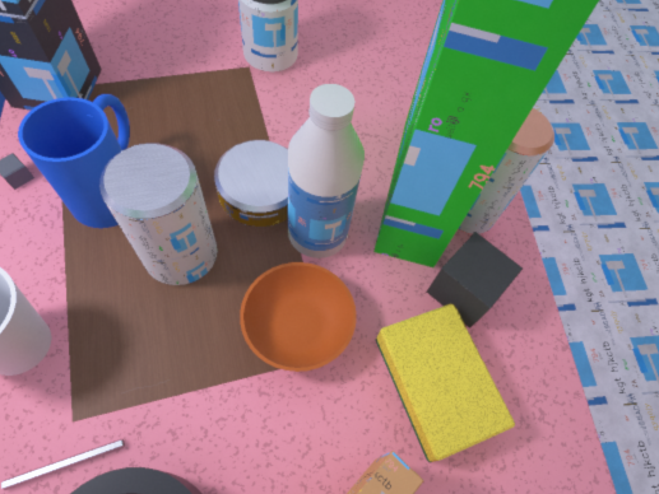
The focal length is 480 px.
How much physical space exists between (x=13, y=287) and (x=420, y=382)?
30.8 centimetres

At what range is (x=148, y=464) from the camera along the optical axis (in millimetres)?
369

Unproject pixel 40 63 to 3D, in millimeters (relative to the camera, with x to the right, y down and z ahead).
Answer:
(-266, -170, 460)

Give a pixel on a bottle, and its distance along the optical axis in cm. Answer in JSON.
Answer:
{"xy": [324, 173], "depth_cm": 35.2}

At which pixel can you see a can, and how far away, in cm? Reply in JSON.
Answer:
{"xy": [161, 211], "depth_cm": 33.7}

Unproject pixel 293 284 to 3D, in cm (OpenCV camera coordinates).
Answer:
(-3.2, 3.4, 43.6)

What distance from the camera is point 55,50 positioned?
1.525ft

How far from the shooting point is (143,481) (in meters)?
0.321

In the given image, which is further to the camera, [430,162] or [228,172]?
[228,172]

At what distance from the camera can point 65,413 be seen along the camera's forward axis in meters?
0.382

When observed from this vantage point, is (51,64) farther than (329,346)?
Yes

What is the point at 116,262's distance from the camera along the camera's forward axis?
0.446 m

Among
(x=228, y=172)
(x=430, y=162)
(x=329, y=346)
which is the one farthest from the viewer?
(x=228, y=172)

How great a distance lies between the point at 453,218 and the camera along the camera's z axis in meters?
0.390

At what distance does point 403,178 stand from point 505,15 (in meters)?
0.144

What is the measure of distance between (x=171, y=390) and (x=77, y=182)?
0.608ft

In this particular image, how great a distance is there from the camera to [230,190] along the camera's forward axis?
1.481ft

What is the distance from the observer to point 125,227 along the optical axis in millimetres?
355

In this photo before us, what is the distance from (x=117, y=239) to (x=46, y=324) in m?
0.094

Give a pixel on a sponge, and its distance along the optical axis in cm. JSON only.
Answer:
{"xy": [442, 382], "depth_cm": 38.6}
